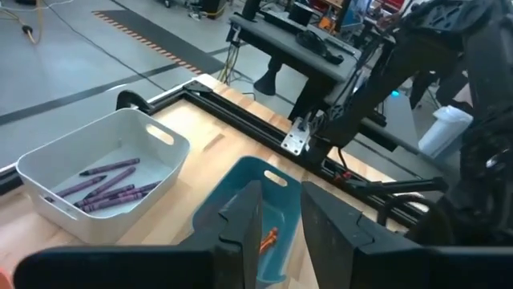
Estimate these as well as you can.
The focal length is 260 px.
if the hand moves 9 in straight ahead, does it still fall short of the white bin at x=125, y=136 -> Yes.
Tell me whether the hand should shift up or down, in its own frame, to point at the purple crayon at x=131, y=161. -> Down.
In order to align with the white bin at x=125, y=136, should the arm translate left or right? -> Left.
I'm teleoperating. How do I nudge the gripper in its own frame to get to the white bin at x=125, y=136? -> 9.9 in to the left / 3.4 in down / 13.7 in forward.
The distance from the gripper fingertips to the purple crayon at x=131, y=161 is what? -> 16.3 in.
